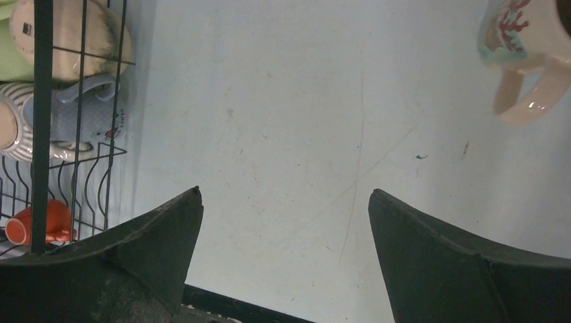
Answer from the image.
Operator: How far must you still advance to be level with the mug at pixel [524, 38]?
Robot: Estimated 0.120 m.
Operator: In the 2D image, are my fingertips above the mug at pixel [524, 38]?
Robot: No.
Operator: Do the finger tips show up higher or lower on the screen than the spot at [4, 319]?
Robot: In the image, the finger tips appear higher than the spot at [4, 319].
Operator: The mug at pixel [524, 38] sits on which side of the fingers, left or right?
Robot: I'd say right.
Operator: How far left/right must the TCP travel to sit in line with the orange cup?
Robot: Probably 0.336 m left.
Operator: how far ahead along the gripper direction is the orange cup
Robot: About 0.116 m along the axis.
